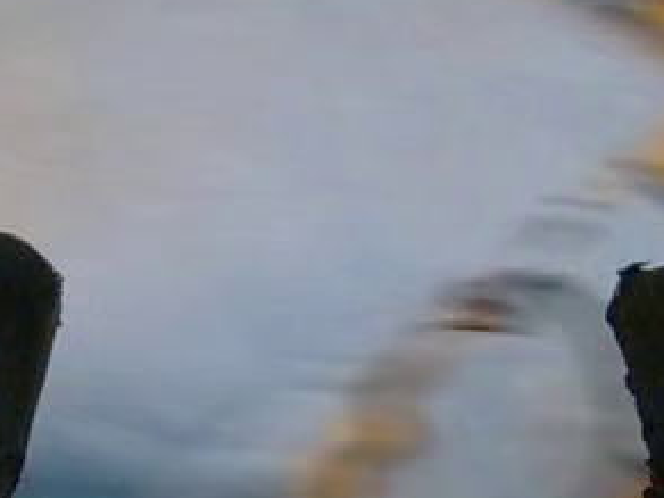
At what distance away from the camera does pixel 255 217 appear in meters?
0.421

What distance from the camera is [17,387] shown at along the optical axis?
3.51 inches

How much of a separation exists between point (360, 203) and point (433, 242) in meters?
0.042

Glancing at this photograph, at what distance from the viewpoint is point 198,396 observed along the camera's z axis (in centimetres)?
37.0

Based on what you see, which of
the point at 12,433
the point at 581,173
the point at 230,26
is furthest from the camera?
the point at 230,26

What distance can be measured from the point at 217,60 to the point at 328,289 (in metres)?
0.199

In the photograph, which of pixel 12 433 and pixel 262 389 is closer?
pixel 12 433

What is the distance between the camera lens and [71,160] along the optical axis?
1.521 ft

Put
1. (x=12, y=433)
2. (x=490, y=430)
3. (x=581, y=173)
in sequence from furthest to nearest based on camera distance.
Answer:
(x=581, y=173), (x=490, y=430), (x=12, y=433)

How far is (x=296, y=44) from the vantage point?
21.05 inches

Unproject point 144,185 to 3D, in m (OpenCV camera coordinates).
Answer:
(-0.091, -0.030, 0.443)

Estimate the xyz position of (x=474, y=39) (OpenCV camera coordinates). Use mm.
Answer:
(79, -117, 523)

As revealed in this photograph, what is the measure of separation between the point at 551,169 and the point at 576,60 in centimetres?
10.0

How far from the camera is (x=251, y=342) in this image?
14.91 inches

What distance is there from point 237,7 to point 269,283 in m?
0.249

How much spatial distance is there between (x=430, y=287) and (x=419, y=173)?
0.076 meters

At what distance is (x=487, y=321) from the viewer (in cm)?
35.0

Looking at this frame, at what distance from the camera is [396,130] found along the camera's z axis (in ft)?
1.511

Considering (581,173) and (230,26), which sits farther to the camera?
(230,26)

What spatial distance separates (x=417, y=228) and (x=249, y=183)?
8.7cm

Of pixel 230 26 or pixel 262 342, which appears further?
pixel 230 26

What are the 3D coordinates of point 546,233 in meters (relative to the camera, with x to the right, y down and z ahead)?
(0.084, -0.006, 0.374)

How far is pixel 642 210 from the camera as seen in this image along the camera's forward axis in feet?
1.209
